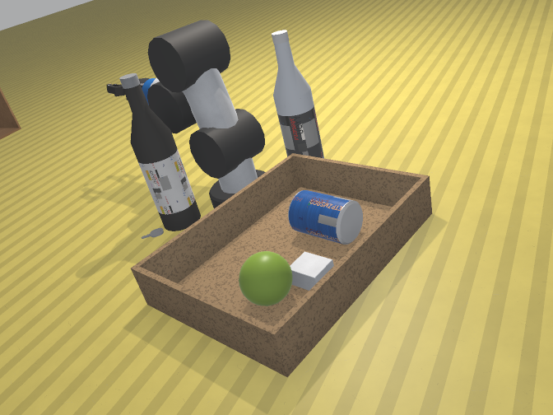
What distance is the bottle seen at (295, 103) from the camera at?
0.982 meters

the camera and the can seen at (326, 216) more than 0.4 meters apart?
yep

Is the block seen at (309, 269) in front of the spot at (484, 311), as seen from the camera?
nope

distance from camera to the spot at (366, 238)?
0.724 meters

